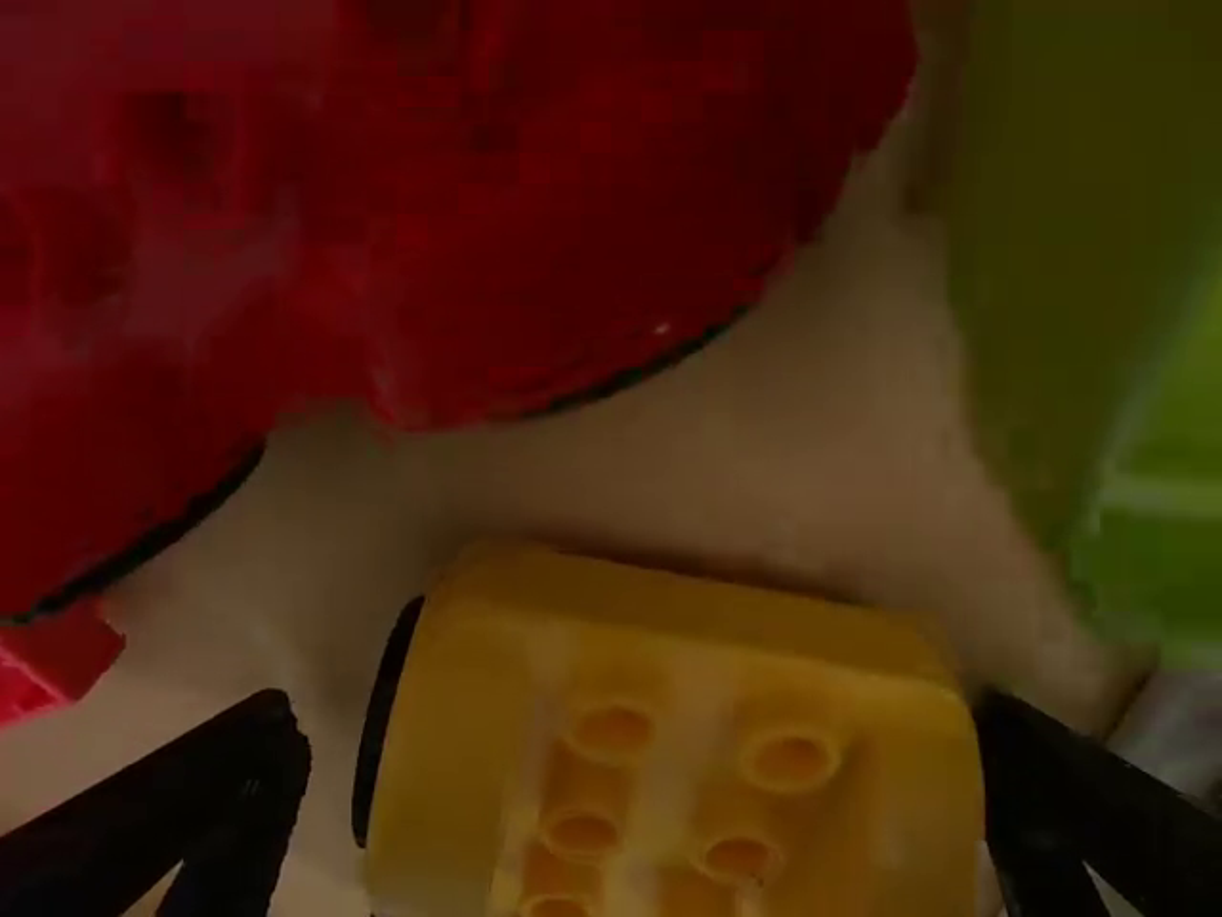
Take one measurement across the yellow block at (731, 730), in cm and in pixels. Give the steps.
Physical size ≈ 5.5 cm
Edges: (386, 730), (974, 730)
Size in the image = 974 - 386 = 588 px
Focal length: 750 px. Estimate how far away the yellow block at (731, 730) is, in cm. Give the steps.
Depth = focal length * physical size / size in the image = 750 * 5.5 / 588 = 7.0 cm
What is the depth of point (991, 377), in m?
0.07
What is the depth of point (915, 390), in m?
0.07
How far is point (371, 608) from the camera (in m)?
0.09
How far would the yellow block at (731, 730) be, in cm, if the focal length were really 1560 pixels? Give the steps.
Depth = focal length * physical size / size in the image = 1560 * 5.5 / 588 = 14.6 cm
